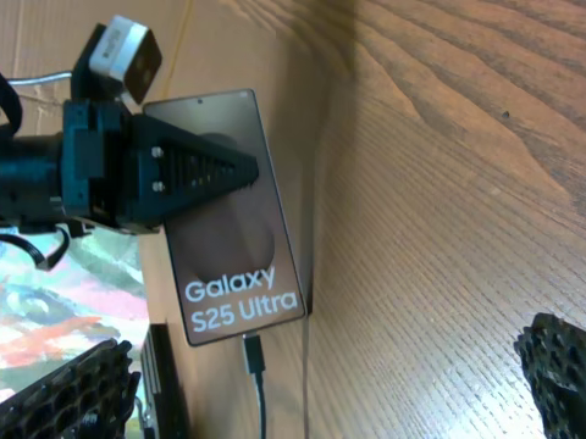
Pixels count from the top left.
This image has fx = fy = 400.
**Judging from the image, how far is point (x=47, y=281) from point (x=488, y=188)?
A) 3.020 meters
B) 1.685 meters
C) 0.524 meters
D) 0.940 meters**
D) 0.940 meters

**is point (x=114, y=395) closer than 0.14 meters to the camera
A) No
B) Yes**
B) Yes

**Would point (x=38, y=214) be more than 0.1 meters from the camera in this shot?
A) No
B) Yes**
B) Yes

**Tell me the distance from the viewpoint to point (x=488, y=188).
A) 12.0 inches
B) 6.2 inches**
B) 6.2 inches

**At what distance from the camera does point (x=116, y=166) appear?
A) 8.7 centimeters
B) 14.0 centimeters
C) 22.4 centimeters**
C) 22.4 centimeters

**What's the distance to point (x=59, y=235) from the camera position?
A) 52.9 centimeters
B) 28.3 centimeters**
B) 28.3 centimeters

